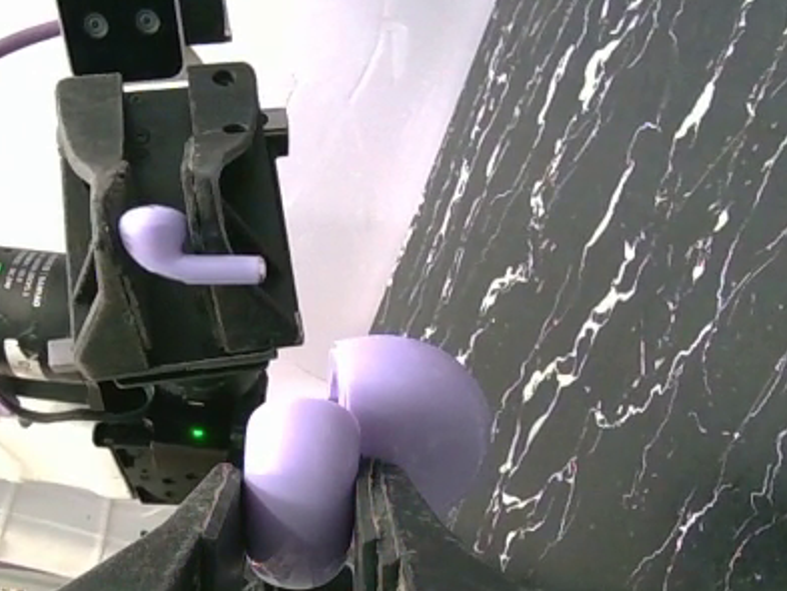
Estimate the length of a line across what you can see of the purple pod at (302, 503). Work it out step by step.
Actual span ≈ 3.3 cm
Edge pixels: (302, 399), (302, 587)
Apparent span = 587 - 399 = 188 px
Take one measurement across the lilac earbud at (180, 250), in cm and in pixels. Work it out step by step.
Actual span ≈ 2.9 cm
Edge pixels: (121, 217), (243, 285)
Apparent span = √((243 - 121)² + (285 - 217)²) = 140 px
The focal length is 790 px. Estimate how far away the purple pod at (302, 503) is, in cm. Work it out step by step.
Distance = focal length × actual span / apparent span = 790 × 3.3 / 188 = 13.9 cm
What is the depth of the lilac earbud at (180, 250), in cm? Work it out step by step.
Distance = focal length × actual span / apparent span = 790 × 2.9 / 140 = 16.4 cm
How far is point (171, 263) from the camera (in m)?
0.166
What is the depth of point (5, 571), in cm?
50.2
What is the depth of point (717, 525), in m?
0.282
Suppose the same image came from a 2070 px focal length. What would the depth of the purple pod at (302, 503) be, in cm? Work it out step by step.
Distance = focal length × actual span / apparent span = 2070 × 3.3 / 188 = 36.3 cm
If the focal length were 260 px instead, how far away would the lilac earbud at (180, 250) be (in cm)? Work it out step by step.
Distance = focal length × actual span / apparent span = 260 × 2.9 / 140 = 5.4 cm
